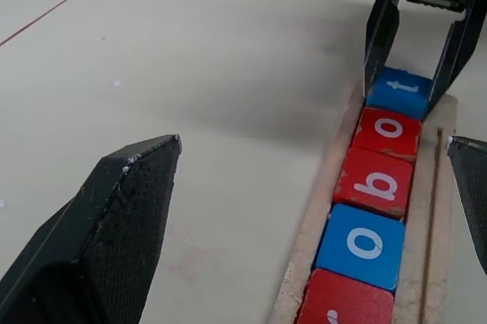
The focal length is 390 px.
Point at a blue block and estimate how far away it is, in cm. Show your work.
Position in the image: (361, 248)
Edge pixels: (324, 233), (400, 258)
Apparent span = √((400 − 324)² + (258 − 233)²) = 80 px
Actual span ≈ 3.1 cm
Depth = focal length × actual span / apparent span = 390 × 3.1 / 80 = 15.1 cm
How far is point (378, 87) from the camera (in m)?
0.22
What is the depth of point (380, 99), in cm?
21.6
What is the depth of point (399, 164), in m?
0.19
